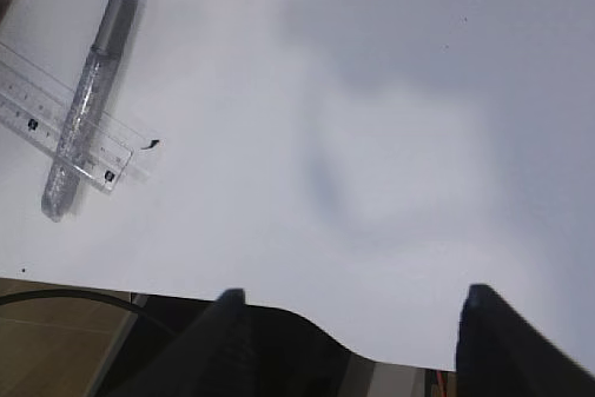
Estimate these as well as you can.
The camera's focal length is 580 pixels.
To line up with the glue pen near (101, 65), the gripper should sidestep left.
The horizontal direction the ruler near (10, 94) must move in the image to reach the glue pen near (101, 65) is right.
